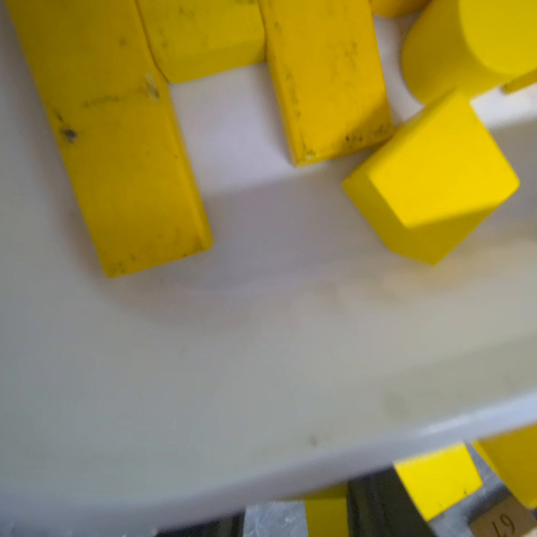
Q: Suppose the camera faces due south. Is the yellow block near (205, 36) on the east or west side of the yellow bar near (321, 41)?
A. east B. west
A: A. east
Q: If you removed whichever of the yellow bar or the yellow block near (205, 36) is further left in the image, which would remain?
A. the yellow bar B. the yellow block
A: A. the yellow bar
